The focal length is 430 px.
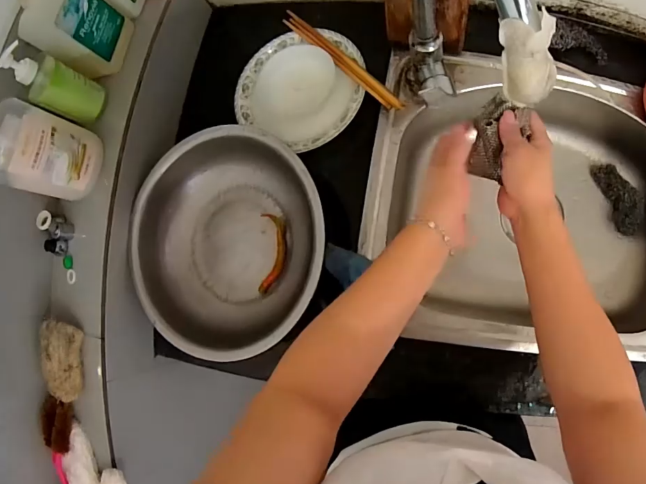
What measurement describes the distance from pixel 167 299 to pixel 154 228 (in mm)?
105

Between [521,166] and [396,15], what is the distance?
0.307 metres

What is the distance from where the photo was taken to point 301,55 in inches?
21.97

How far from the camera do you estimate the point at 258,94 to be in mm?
600

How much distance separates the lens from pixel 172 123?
656mm

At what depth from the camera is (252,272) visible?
0.642 metres

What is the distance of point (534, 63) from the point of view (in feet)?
0.705

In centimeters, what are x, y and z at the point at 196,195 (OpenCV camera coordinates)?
(-19.5, -6.9, 62.6)

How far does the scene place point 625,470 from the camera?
8.96 inches

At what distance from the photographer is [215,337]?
560 mm

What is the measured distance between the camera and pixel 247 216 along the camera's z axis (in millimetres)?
643

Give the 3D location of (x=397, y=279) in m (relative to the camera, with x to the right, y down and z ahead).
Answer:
(0.064, 0.032, 0.363)

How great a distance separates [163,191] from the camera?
608 millimetres

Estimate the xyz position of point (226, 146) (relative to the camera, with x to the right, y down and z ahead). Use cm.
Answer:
(-14.5, -13.6, 60.4)
